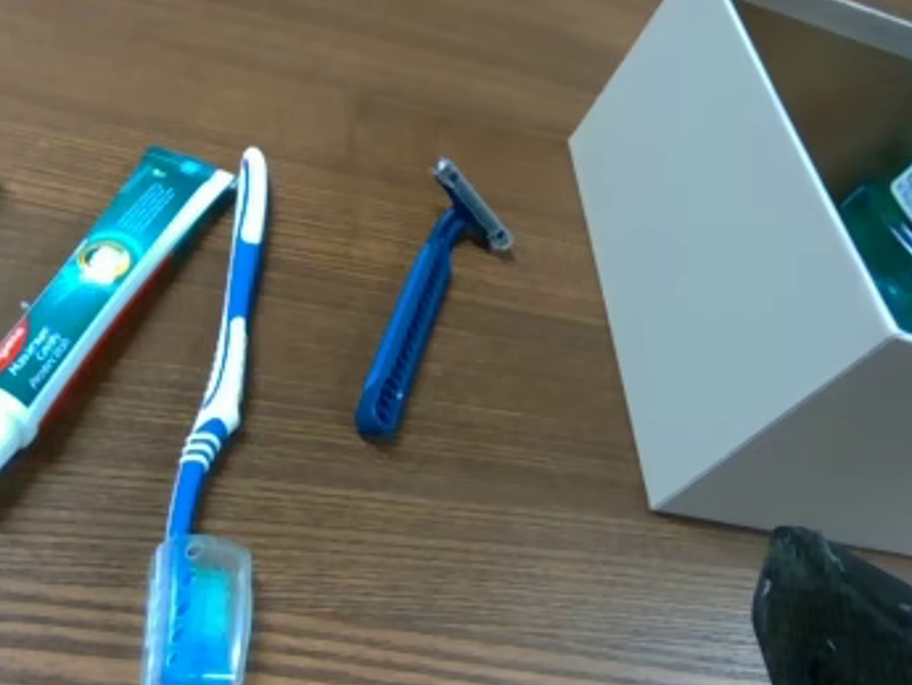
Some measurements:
In the camera's view, which direction should the gripper travel to reach the blue razor seen at (469, 220), right or left?
Answer:
right
Someone who gets it wrong says the blue razor seen at (469, 220) is on which side of the gripper in the camera view, left or right?
Answer:
left
